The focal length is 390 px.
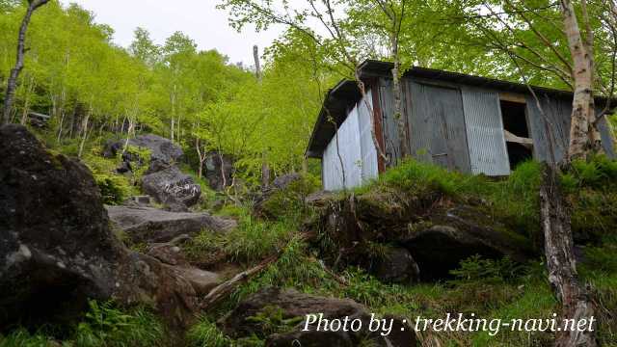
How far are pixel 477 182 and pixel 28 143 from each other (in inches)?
299

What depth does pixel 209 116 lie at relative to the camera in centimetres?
1591

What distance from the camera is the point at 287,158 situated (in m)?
24.4

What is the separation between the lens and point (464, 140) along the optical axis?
12188 millimetres

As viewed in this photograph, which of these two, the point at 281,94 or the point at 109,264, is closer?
the point at 109,264

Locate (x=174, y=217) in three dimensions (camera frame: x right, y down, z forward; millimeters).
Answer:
(-2633, 859, 7566)

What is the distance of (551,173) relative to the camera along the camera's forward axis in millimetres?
5949

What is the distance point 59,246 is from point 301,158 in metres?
21.5

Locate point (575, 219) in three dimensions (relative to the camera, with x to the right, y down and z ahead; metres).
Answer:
(4.32, 0.74, 6.26)

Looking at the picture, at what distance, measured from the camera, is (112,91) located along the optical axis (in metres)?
23.9

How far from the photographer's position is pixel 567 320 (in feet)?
12.4

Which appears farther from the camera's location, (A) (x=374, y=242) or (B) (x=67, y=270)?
(A) (x=374, y=242)

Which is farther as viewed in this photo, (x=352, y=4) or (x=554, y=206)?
(x=352, y=4)

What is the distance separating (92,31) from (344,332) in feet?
99.3

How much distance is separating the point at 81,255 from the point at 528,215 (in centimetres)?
670

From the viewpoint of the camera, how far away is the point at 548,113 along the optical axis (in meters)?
13.8

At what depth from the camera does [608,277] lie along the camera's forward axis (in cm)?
511

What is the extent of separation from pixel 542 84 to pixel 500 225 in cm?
1213

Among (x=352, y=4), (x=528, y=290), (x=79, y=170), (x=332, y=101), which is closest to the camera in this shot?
(x=79, y=170)

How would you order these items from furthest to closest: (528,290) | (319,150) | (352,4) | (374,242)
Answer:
(319,150), (352,4), (374,242), (528,290)

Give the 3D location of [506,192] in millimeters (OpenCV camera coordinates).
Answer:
(3822, 363, 7457)

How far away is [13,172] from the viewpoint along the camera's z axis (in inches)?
153

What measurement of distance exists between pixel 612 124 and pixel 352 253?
1780 centimetres
